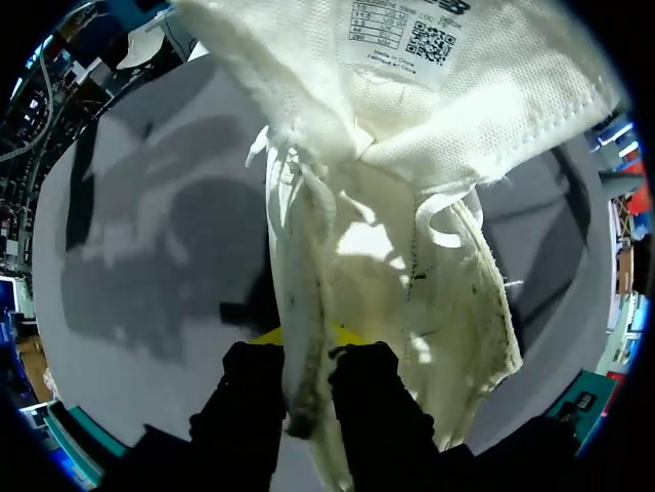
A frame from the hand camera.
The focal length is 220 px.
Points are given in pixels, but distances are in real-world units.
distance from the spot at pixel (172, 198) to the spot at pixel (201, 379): 6.3 in.
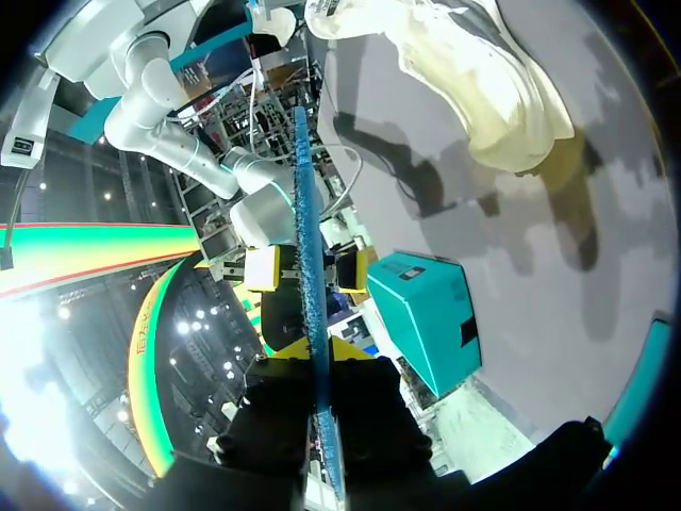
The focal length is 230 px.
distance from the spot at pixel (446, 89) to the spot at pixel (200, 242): 100.9 in.
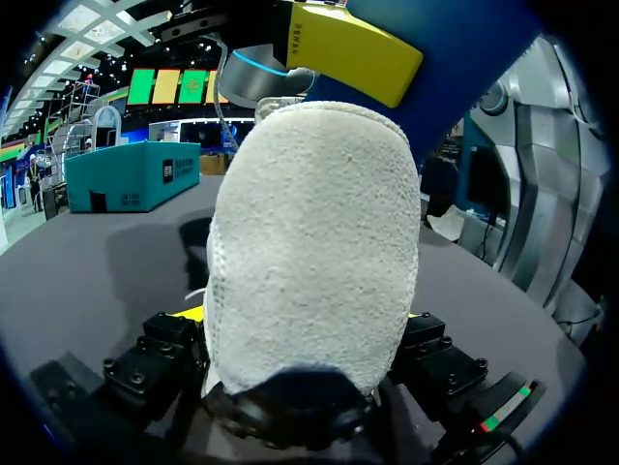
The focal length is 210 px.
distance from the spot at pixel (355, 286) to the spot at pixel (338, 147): 1.4 in.
